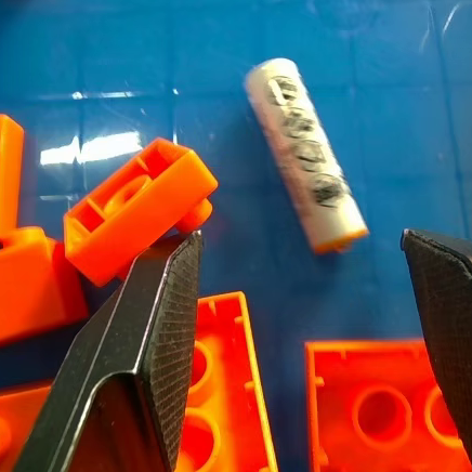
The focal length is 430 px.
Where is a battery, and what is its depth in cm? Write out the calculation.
Position in the image: (305, 155)
Endpoints: (263, 63), (344, 248)
Size in pixels = sqrt((344 - 263)^2 + (248 - 63)^2) = 202 px
Actual size: about 5.5 cm
Distance = focal length * actual size / size in pixels = 430 * 5.5 / 202 = 11.7 cm
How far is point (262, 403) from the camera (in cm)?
9.6
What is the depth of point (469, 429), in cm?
7.3
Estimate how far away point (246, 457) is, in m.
0.10
